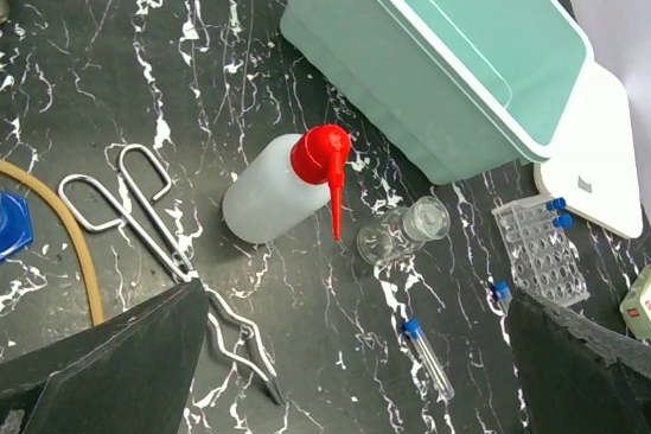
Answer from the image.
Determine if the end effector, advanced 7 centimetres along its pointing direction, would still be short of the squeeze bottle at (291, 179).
yes

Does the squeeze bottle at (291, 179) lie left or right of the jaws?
left

